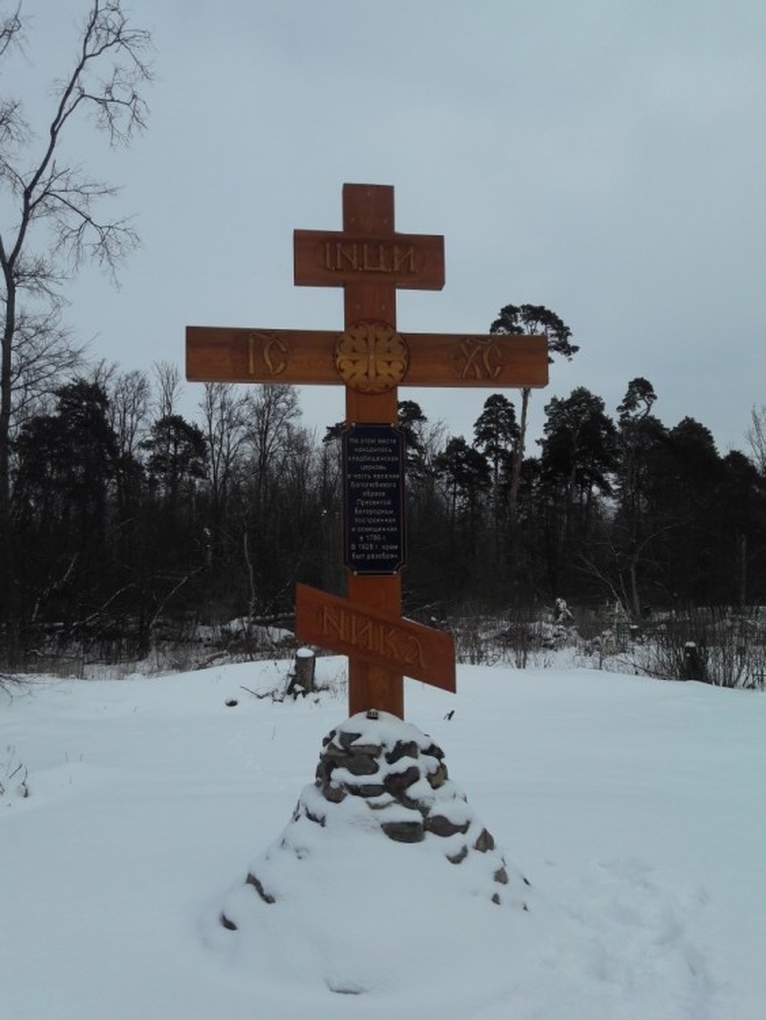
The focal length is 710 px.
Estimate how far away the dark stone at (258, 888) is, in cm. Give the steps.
Endpoints: (246, 875), (274, 903)
True size ≈ 17.3 cm
Apparent size = √((274 − 246)² + (903 − 875)²) = 40 px
Depth = focal length × true size ÷ apparent size = 710 × 17.3 ÷ 40 = 307.1 cm
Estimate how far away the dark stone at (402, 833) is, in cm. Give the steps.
Endpoints: (382, 830), (424, 829)
True size ≈ 19.1 cm
Apparent size = √((424 − 382)² + (830 − 829)²) = 42 px
Depth = focal length × true size ÷ apparent size = 710 × 19.1 ÷ 42 = 322.9 cm
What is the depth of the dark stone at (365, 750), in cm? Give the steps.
Endpoints: (350, 747), (380, 753)
True size ≈ 14.7 cm
Apparent size = √((380 − 350)² + (753 − 747)²) = 31 px
Depth = focal length × true size ÷ apparent size = 710 × 14.7 ÷ 31 = 336.7 cm
